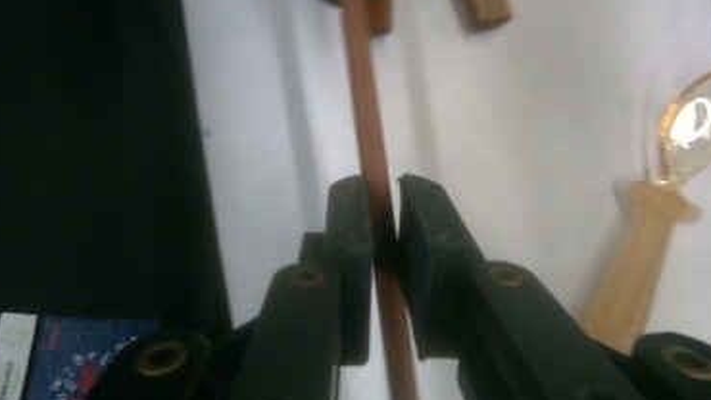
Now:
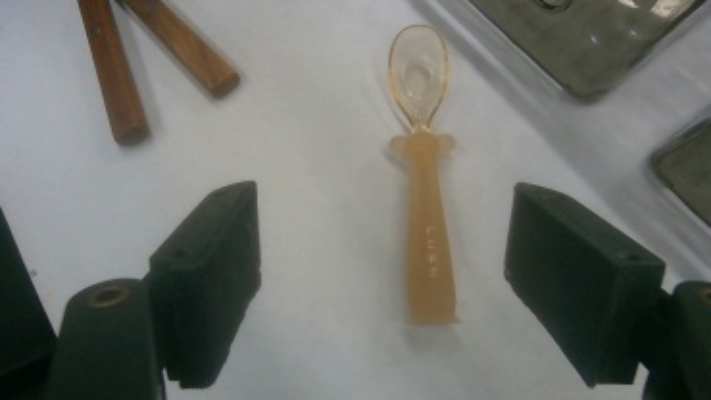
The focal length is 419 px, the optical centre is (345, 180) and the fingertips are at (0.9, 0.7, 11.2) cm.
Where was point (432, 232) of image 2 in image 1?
[644, 303]
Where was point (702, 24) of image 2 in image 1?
out of view
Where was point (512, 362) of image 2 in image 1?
out of view
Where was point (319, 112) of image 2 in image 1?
[570, 105]
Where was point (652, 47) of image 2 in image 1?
out of view
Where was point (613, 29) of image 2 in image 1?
out of view
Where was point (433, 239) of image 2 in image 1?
[642, 310]
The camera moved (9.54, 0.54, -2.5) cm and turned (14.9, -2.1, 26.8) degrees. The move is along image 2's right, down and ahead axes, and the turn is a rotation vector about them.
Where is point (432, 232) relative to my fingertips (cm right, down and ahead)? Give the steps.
Same point in image 1: (644, 303)
Lens distortion: small
Without the rotation = (644, 303) rotated by (-14.9, 2.1, -26.8) degrees = (742, 259)
Parallax in x = 742 - 432 = 310 px
Pixels from centre = 742 - 345 = 397 px
Depth = (focal length * move right - pixels from centre * move ahead) / parallax = (419 * 9.54 - 397 * (-2.5)) / 310 = (3997.26 - (-992.5)) / 310 = 4989.76 / 310 = 16.1 cm
Right of the camera = (x - centre x) * depth / focal length = (432 - 345) * 16.1 / 419 = 3.3 cm
Down from the camera = (y - centre y) * depth / focal length = (232 - 180) * 16.1 / 419 = 2.0 cm
Offset = (right, down, depth) - fingertips = (3.3, 2.0, 16.1) - (0.9, 0.7, 11.2) = (2.4, 1.3, 4.9) cm
Between the fingers? no
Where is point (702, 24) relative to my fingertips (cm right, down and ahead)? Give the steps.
Same point in image 1: out of view, so can't triangulate
Depth by eye ≈ 19.9 cm
Right of the camera ≈ 17.1 cm
Down from the camera ≈ -7.5 cm
Offset = (right, down, depth) - fingertips = (17.1, -7.5, 19.9) - (0.9, 0.7, 11.2) = (16.2, -8.2, 8.7) cm
Between the fingers? no
